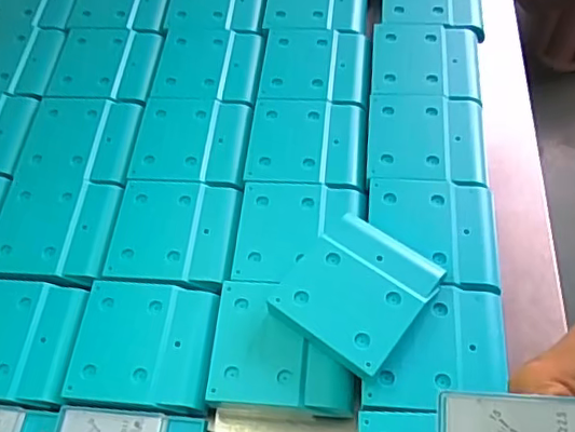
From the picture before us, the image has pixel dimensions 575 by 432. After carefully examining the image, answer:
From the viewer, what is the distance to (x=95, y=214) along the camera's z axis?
56.7cm

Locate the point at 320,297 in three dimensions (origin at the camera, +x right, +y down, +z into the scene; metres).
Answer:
(0.026, 0.064, 0.478)

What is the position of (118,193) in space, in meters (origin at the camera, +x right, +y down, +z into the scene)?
(-0.161, -0.021, 0.578)

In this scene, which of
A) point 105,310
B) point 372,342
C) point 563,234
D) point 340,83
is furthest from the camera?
point 563,234

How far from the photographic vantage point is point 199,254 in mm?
538

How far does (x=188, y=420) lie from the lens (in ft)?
1.55

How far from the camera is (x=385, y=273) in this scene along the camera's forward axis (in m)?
0.49

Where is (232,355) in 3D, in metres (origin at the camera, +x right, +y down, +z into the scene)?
(-0.044, 0.111, 0.485)

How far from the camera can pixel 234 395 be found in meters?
0.47

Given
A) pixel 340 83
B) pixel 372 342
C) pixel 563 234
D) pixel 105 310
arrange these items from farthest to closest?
pixel 563 234
pixel 340 83
pixel 105 310
pixel 372 342

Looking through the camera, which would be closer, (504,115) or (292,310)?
(292,310)

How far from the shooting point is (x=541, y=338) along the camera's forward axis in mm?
514

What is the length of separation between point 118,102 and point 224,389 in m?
0.33

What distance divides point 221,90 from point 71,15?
0.711ft

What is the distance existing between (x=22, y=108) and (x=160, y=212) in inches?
8.15

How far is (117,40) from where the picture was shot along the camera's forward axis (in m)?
0.67

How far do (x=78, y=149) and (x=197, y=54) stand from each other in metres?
0.17

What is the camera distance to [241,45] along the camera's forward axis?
2.167ft

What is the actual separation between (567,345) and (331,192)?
278 mm

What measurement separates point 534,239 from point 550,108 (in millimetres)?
1150

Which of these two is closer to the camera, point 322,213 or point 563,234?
point 322,213

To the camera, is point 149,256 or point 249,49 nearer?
point 149,256

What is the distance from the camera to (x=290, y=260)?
1.711 ft
